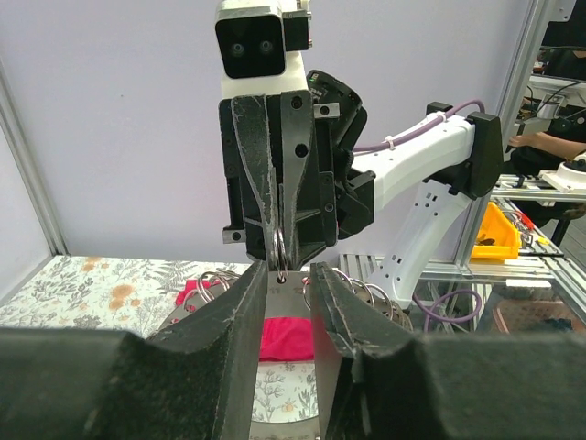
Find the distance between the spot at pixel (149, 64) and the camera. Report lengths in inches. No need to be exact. 28
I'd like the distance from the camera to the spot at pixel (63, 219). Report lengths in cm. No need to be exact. 89
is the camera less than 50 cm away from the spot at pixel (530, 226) no
